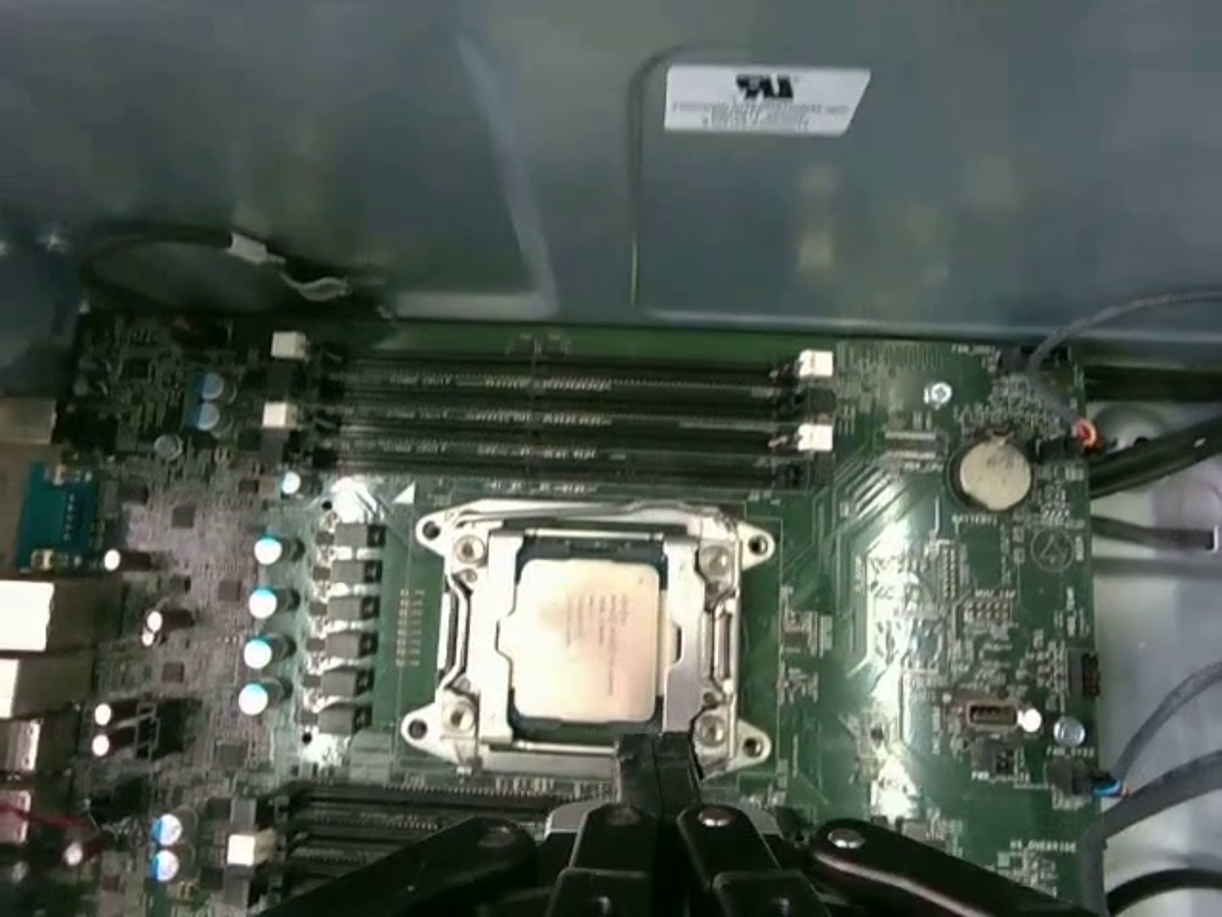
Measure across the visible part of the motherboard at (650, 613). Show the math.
Physical span ~ 28.4 cm
Endpoints: (90, 613), (1091, 613)
Apparent span = 1091 - 90 = 1001 px
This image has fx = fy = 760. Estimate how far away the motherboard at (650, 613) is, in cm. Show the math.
Distance = focal length * physical span / apparent span = 760 * 28.4 / 1001 = 21.6 cm
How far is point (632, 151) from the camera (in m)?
0.14
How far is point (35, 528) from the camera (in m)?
0.21
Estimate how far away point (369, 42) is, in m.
0.11
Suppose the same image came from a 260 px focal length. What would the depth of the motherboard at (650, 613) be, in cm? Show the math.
Distance = focal length * physical span / apparent span = 260 * 28.4 / 1001 = 7.4 cm
